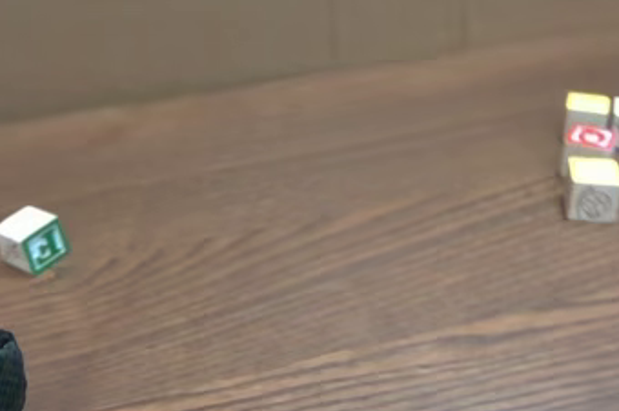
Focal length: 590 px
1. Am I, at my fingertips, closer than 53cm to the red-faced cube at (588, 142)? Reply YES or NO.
YES.
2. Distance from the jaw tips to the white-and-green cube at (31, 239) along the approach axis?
23.5cm.
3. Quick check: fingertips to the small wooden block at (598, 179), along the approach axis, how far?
25.5cm.
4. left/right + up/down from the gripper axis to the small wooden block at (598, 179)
Right 17.2cm, then down 10.3cm.
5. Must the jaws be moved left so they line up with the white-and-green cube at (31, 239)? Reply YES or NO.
YES.
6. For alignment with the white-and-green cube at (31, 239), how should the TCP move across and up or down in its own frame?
Left 18.1cm, then down 13.5cm.
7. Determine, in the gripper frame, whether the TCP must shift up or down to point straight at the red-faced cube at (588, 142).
Down.
